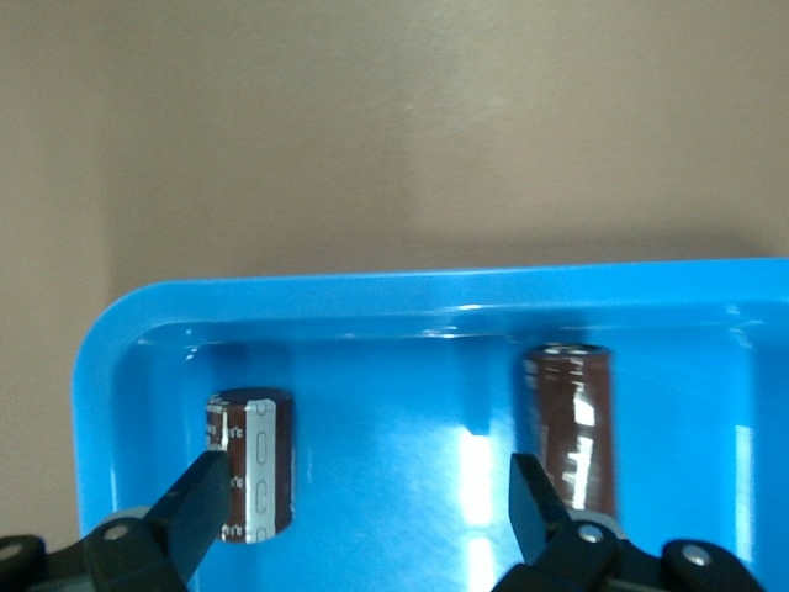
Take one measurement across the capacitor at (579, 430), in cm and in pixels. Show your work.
True size ≈ 2.3 cm
Endpoints: (540, 432), (611, 429)
Size in the image = √((611 − 540)² + (432 − 429)²) = 71 px
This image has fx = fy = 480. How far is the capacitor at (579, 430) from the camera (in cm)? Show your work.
Distance = focal length × true size ÷ size in the image = 480 × 2.3 ÷ 71 = 15.5 cm
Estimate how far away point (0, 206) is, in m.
0.183
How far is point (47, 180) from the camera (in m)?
0.182
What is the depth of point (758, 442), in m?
0.177
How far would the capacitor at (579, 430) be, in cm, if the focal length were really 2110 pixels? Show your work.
Distance = focal length × true size ÷ size in the image = 2110 × 2.3 ÷ 71 = 68.4 cm
